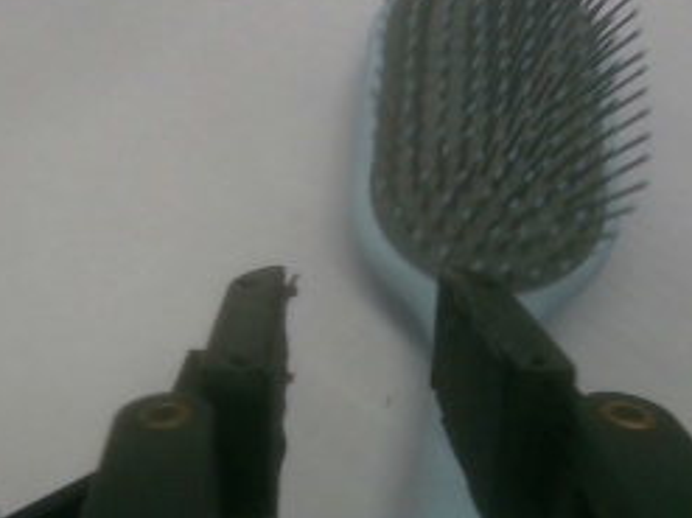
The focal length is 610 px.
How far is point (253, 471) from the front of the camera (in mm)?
73

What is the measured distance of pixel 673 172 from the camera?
0.192 metres

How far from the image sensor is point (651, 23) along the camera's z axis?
8.23 inches

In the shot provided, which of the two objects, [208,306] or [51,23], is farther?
[51,23]

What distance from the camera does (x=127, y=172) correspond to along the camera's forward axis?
0.606 feet

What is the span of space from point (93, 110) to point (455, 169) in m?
0.117

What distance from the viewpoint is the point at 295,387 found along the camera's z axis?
0.165 m

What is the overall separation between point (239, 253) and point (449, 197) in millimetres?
63

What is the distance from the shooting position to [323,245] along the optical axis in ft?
0.588

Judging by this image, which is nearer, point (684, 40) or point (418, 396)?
point (418, 396)

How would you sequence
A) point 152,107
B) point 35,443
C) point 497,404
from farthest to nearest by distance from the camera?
point 152,107 > point 35,443 > point 497,404

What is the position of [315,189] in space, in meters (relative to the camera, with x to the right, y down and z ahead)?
(-0.010, -0.021, 0.185)

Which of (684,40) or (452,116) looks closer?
(452,116)

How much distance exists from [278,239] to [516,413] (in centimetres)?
11.6

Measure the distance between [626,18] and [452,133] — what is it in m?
0.094

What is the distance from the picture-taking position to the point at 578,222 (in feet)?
0.507

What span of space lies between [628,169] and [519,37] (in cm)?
5.4

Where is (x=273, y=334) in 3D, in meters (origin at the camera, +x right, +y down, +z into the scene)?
(-0.010, 0.010, 0.082)

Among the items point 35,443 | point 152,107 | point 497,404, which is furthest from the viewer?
point 152,107

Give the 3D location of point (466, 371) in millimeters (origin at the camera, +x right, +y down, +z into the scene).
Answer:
(17, 16, 86)

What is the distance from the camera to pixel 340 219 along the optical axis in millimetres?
182

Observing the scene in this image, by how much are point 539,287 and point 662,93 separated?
96 mm

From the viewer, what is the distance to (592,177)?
0.520 feet
